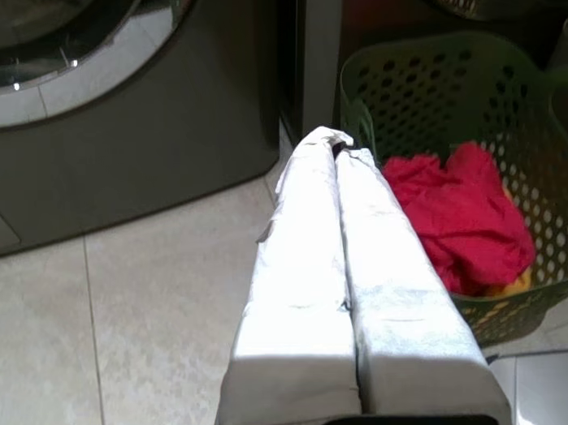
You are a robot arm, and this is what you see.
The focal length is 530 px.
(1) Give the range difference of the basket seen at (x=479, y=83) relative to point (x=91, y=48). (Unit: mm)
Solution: The distance from the camera to the basket seen at (x=479, y=83) exceeds that to point (x=91, y=48) by 158 mm.
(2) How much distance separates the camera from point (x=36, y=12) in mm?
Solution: Point (x=36, y=12) lies at roughly 578 mm from the camera.
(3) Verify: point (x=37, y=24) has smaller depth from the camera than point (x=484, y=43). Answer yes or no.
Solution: Yes
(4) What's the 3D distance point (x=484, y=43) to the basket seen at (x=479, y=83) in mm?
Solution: Between point (x=484, y=43) and the basket seen at (x=479, y=83), the distance is 65 mm.
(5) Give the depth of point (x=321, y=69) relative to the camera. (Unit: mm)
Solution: The estimated depth of point (x=321, y=69) from the camera is 782 mm.
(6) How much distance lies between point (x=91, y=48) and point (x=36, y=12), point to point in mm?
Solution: In the real scene, point (x=91, y=48) and point (x=36, y=12) are separated by 73 mm, point to point.
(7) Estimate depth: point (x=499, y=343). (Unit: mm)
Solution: From the lens, point (x=499, y=343) is about 804 mm away.
